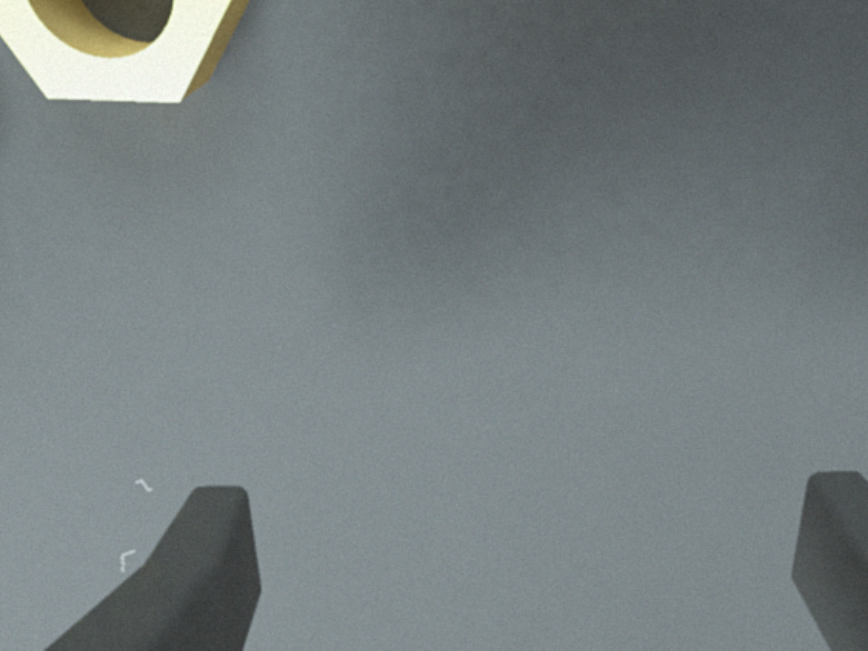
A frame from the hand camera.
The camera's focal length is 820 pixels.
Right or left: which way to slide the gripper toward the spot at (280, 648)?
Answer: Left
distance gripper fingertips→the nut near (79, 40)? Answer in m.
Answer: Roughly 0.115 m
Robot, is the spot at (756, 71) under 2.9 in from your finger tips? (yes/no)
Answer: No
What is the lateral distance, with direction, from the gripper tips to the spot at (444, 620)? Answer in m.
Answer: 0.016 m to the left
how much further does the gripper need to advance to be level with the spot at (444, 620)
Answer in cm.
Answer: Roughly 6.2 cm
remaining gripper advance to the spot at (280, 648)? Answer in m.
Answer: Roughly 0.061 m
